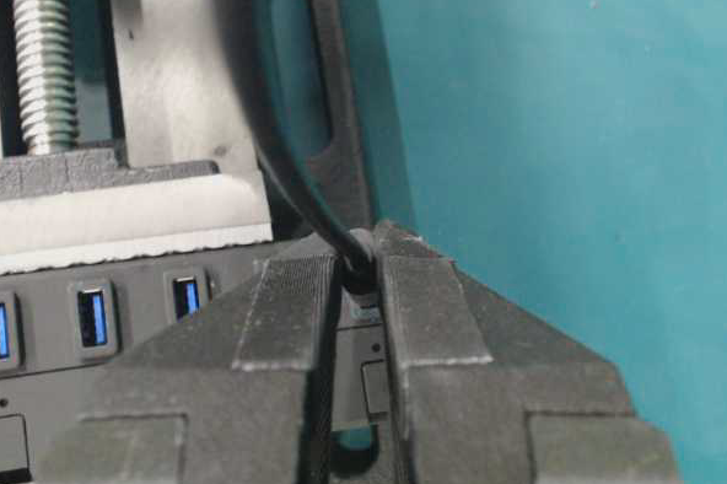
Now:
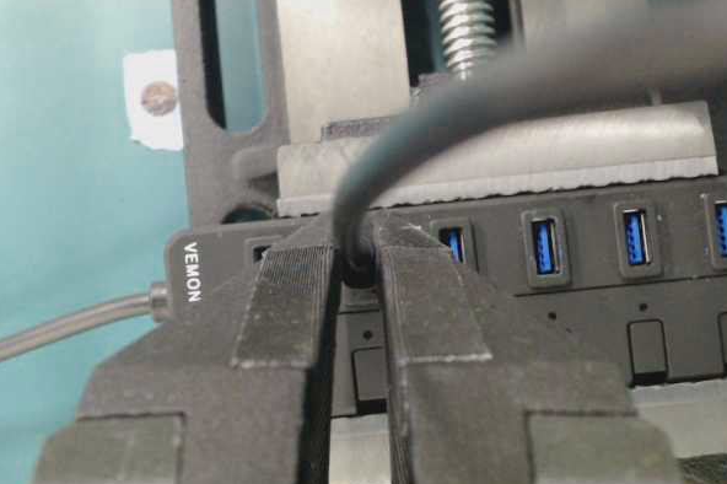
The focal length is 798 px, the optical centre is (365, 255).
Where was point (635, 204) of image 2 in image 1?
[187, 272]
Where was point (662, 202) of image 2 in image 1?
[216, 269]
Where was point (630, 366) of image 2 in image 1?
hidden
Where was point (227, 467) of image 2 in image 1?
on the gripper
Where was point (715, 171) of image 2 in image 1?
[269, 237]
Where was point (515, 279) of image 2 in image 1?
[62, 352]
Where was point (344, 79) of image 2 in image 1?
out of view
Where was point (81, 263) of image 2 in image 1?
out of view
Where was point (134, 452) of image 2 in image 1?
on the gripper
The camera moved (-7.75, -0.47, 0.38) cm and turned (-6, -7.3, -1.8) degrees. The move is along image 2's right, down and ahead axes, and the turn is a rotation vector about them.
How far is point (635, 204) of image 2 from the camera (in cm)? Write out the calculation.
In image 1: (187, 272)
Lens distortion: small
Without the rotation = (187, 272) rotated by (6, 7.3, 1.8) degrees = (292, 185)
Shift in x = 292 - 635 = -343 px
Pixels from centre = 292 - 365 = -73 px
Depth = (focal length * move right - pixels from centre * move ahead) / shift = (798 * (-7.75) - (-73) * 0.38) / (-343) = (-6184.5 - (-27.74)) / (-343) = -6156.76 / (-343) = 17.9 cm
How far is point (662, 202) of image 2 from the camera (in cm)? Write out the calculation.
In image 1: (216, 269)
Lens distortion: small
Without the rotation = (216, 269) rotated by (6, 7.3, 1.8) degrees = (320, 183)
Shift in x = 320 - 662 = -342 px
Pixels from centre = 320 - 365 = -45 px
Depth = (focal length * move right - pixels from centre * move ahead) / shift = (798 * (-7.75) - (-45) * 0.38) / (-342) = (-6184.5 - (-17.1)) / (-342) = -6167.4 / (-342) = 18.0 cm
